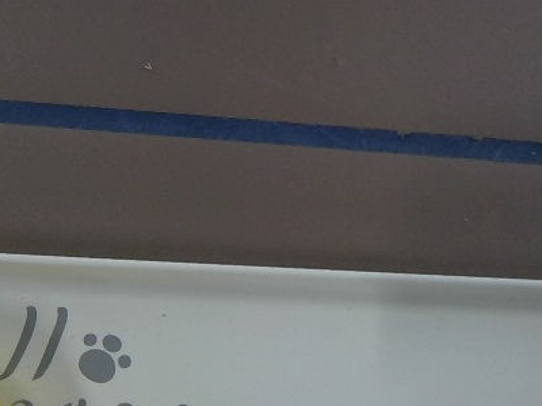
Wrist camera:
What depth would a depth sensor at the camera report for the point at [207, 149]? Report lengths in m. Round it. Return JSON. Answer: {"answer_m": 0.26}
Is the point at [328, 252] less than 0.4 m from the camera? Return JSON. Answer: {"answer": true}
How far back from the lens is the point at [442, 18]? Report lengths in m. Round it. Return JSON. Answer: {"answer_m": 0.27}
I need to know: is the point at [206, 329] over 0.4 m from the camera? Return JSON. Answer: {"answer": false}
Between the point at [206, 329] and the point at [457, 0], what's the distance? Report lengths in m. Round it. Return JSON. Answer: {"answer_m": 0.18}
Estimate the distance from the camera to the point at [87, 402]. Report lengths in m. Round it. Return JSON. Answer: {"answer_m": 0.24}
